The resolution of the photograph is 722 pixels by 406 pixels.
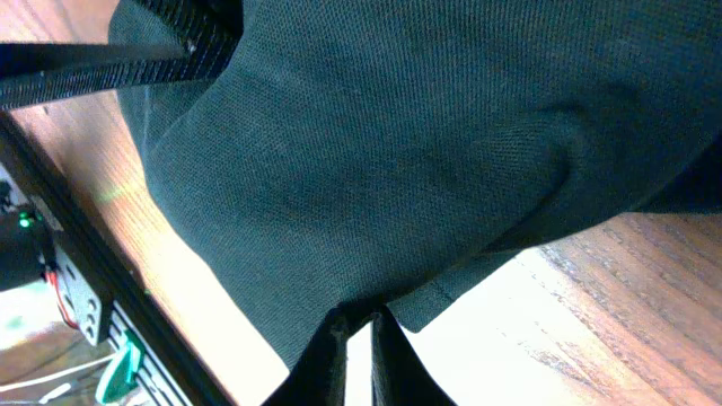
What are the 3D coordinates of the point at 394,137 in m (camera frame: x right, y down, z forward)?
(0.010, -0.018, 0.104)

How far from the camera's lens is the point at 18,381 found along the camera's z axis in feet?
3.627

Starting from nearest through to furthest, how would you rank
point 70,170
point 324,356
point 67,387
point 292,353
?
point 324,356, point 292,353, point 70,170, point 67,387

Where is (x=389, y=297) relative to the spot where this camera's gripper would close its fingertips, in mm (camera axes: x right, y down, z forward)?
(9, -8, 9)

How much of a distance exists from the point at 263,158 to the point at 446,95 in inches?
2.25

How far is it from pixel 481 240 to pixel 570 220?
2.4 cm

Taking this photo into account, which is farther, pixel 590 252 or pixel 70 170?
pixel 70 170

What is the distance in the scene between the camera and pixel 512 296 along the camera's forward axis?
0.124 meters

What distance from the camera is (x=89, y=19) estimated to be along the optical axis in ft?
0.750

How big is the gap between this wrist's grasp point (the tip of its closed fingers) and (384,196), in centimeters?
3.8

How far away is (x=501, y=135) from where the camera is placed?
0.310ft

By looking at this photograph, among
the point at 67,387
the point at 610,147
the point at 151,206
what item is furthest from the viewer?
the point at 67,387

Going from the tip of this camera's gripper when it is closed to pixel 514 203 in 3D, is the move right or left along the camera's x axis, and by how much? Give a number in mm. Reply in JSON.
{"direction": "right", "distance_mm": 39}

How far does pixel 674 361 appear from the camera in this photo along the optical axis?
103mm

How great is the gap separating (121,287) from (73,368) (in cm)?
124.7

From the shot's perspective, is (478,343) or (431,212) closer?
(431,212)

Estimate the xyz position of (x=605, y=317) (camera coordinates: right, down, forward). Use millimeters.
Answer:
(75, 35, 110)

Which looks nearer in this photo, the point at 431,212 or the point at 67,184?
the point at 431,212

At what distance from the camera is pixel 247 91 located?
0.113 m

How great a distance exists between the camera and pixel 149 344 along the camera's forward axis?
0.865ft

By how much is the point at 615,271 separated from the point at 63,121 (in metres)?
0.370

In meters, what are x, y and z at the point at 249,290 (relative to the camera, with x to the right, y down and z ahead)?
(-0.036, 0.030, 0.121)

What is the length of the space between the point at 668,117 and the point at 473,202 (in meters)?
0.048

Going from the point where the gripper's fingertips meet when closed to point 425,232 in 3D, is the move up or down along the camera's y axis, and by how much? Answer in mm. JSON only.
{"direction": "up", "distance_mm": 26}

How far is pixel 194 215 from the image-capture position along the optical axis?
124mm

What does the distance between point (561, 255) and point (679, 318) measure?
3.3 centimetres

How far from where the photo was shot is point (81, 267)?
278 millimetres
